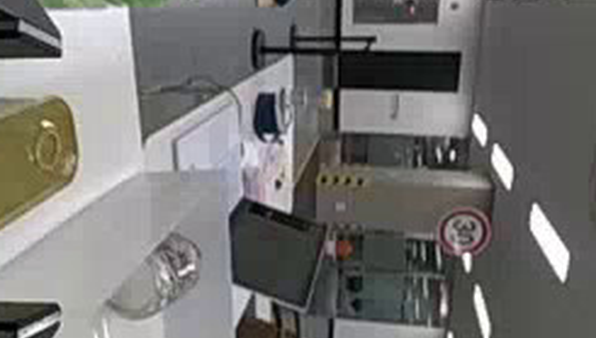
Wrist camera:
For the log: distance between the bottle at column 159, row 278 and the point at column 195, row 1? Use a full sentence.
A string stretched from the bottle at column 159, row 278 to the point at column 195, row 1 would measure 9.8 ft.
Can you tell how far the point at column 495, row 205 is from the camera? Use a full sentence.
The point at column 495, row 205 has a depth from the camera of 25.7 ft.
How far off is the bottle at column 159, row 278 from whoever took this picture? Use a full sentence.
The bottle at column 159, row 278 is at a depth of 1.5 ft.
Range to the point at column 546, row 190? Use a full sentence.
The camera is separated from the point at column 546, row 190 by 17.8 ft.
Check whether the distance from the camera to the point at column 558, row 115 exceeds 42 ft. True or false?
False
